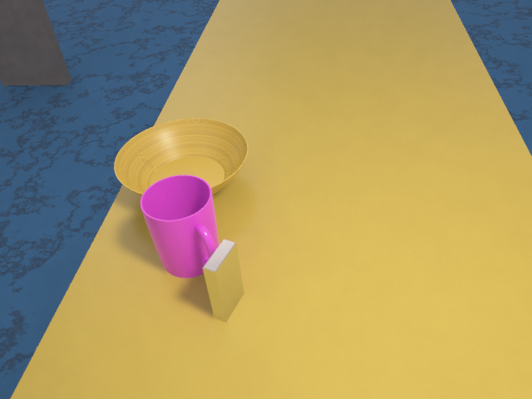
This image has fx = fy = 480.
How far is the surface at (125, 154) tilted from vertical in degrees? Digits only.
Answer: 31
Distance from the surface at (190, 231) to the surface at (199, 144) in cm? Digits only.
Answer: 26.5
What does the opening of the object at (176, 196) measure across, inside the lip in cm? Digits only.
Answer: 7.7
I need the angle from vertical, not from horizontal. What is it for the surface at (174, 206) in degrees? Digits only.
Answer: 2
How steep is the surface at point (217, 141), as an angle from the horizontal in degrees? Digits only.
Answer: 48
